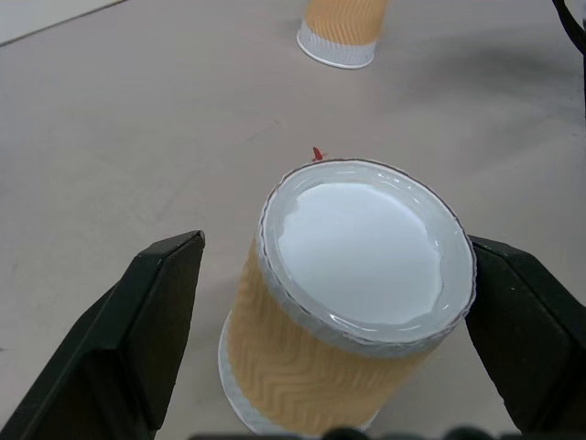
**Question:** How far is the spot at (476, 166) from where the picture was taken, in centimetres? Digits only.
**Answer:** 24.2

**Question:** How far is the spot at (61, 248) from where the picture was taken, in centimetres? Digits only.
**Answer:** 15.9

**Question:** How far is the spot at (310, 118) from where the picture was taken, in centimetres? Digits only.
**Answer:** 24.3

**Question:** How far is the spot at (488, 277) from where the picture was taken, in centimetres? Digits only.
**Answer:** 8.3

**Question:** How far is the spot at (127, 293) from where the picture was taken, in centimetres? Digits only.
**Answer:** 6.6

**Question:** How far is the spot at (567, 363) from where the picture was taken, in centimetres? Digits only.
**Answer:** 6.0

